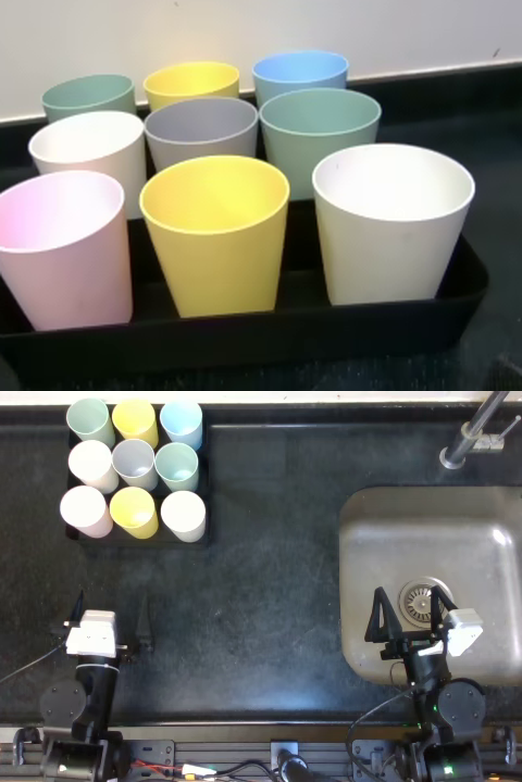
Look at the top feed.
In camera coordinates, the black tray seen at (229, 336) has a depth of 26.7 centimeters.
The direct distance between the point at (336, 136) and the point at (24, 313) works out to 20.1 centimeters.
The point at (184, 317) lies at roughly 28.3 centimeters from the camera.
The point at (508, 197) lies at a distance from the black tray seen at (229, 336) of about 25.5 centimeters.
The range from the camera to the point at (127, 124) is 35.1 centimeters.
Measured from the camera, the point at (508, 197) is 41.2 centimeters away.
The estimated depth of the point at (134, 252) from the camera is 32.7 centimeters.
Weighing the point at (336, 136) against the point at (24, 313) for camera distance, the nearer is the point at (24, 313).
